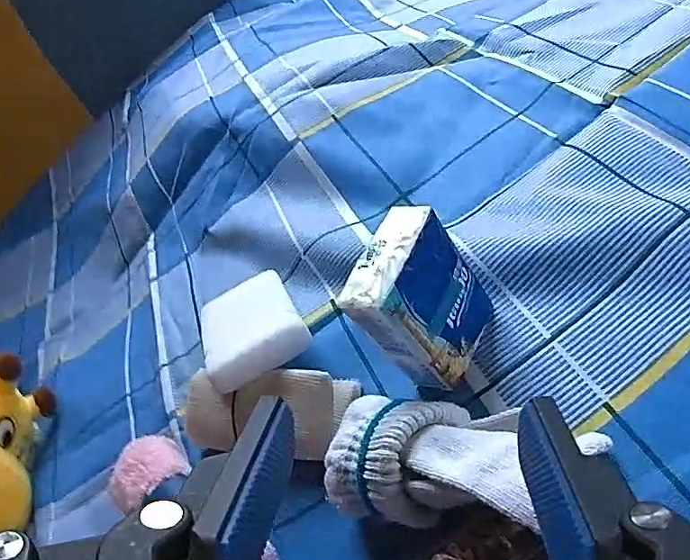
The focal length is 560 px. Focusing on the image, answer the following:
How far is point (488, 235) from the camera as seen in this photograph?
0.290m

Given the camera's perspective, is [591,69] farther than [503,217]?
Yes

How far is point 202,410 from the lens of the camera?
294 mm

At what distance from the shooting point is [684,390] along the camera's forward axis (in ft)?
0.621

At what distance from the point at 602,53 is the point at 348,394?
298 millimetres

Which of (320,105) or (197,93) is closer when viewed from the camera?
(320,105)

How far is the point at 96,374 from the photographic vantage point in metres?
0.425

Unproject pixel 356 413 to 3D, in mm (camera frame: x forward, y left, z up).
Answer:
(232, -4, -57)

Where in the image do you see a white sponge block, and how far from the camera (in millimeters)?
(251, 330), 290 millimeters

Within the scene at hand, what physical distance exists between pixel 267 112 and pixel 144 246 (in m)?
0.177

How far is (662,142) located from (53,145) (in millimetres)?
868

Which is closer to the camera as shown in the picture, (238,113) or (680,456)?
(680,456)

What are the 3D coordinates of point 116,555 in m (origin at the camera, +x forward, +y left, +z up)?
(0.066, 0.033, -0.039)

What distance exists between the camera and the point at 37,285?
61.6cm

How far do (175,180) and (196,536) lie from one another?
0.479m

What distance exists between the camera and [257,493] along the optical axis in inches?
3.49

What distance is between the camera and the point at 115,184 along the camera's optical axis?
1.941ft

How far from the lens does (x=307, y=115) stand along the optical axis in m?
0.437
